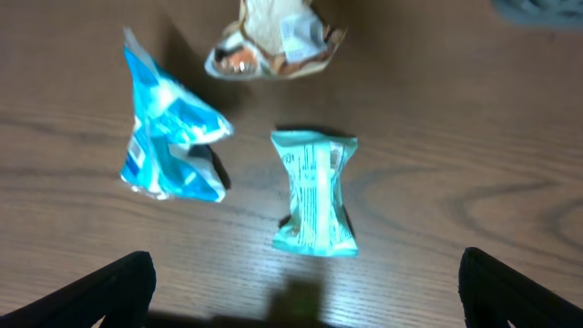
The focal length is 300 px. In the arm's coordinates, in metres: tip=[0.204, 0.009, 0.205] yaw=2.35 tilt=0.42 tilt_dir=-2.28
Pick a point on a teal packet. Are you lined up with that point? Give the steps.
Teal packet: pixel (314, 192)
Where the gripper would land: (299, 194)
Gap right in the image ≈ 0.014 m
Gap up in the image ≈ 0.002 m
Image right, in the arm's axes = (cos(yaw), sin(yaw)) = (cos(2.35), sin(2.35)) = (-0.703, 0.711)
Image up, in the arm's axes = (-sin(yaw), cos(yaw)) = (-0.711, -0.703)
Move = gap right × image right + gap up × image up = 0.014 × (-0.703, 0.711) + 0.002 × (-0.711, -0.703) = (-0.011, 0.009) m
Target = tip + move = (0.204, 0.009) + (-0.011, 0.009) = (0.193, 0.018) m
Distance to move = √((-0.011)² + 0.009²) = 0.014 m
Lined up (within 0.02 m)? 0.014 < 0.02, so yes
